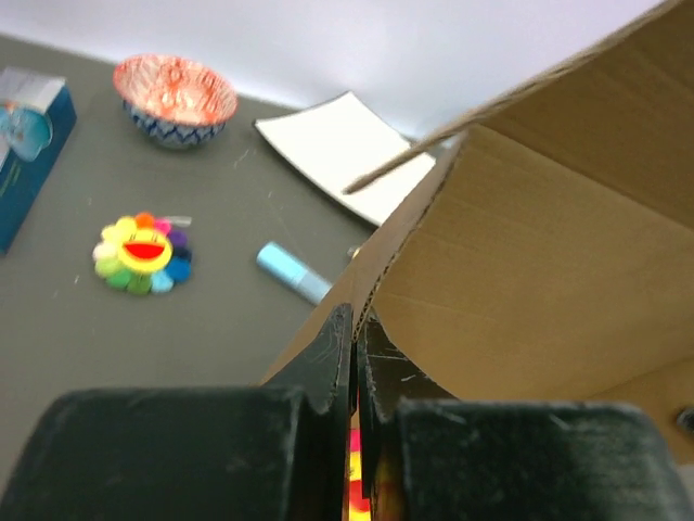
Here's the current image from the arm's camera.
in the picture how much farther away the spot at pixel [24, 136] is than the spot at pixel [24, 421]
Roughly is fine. 89 millimetres.
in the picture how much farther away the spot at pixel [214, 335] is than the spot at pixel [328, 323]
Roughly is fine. 206 millimetres.
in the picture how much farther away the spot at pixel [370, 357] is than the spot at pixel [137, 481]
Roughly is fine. 66 millimetres.
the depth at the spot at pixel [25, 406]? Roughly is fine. 252 millimetres.
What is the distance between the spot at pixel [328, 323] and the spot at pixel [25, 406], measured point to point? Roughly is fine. 239 millimetres.
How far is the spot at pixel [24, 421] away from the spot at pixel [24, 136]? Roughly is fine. 225 millimetres.
